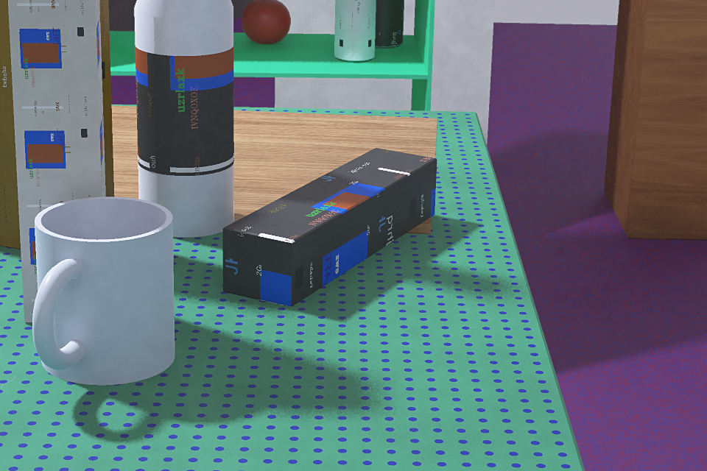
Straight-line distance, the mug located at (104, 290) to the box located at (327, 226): 17.4 centimeters.
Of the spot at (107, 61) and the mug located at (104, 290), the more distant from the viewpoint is the spot at (107, 61).
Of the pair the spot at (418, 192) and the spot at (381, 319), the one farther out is the spot at (418, 192).
